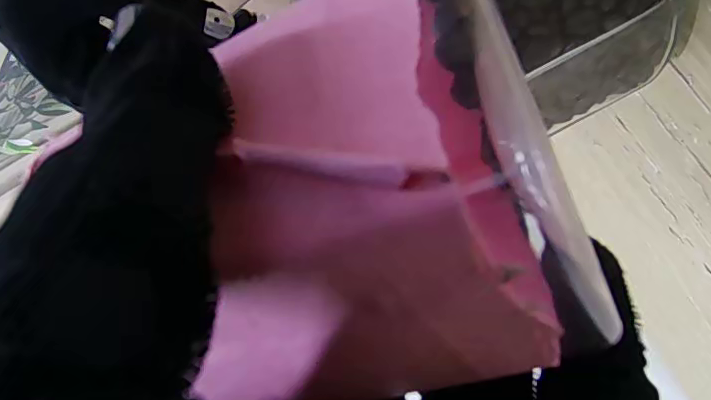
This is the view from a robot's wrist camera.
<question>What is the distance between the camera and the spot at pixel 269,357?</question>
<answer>~9.0 cm</answer>
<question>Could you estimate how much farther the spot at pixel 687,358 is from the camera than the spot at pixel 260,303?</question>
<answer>~34.2 cm</answer>
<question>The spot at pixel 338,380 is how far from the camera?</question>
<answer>~9.2 cm</answer>
